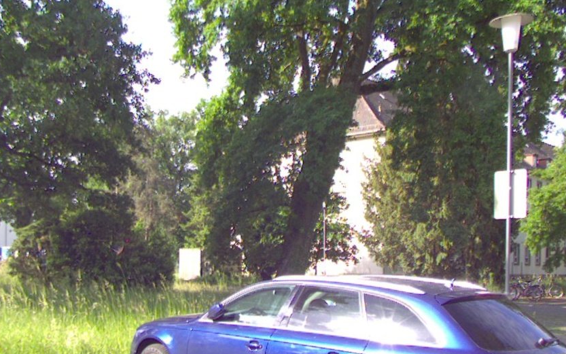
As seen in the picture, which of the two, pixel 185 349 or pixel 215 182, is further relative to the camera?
pixel 215 182

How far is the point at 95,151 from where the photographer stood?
2502 centimetres

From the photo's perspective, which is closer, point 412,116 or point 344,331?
point 344,331

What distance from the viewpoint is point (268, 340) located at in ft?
19.3

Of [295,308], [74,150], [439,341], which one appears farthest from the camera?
[74,150]

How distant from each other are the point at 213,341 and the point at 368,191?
1604 inches

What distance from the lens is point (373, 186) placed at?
151ft

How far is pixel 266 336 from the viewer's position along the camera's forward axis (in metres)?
5.96

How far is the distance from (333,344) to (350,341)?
0.15m

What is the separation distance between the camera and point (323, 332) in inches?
220

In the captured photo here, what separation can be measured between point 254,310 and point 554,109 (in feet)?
80.3

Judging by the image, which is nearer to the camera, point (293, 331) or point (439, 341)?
point (439, 341)

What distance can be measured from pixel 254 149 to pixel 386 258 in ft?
77.6

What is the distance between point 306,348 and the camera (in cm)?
563

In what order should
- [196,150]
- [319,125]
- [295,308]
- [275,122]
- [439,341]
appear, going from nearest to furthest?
[439,341] → [295,308] → [319,125] → [275,122] → [196,150]

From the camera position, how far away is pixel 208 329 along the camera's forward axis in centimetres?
644

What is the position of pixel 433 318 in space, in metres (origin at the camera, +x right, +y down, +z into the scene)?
(1.12, 1.04, 5.23)

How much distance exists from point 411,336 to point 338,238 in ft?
135

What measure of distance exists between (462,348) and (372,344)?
0.68 metres

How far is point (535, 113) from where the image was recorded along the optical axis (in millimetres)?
29724

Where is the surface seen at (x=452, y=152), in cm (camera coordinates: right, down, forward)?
(488, -64, 2091)

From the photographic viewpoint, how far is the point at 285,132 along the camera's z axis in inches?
843

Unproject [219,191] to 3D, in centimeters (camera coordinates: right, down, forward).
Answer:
(-285, 60, 2979)
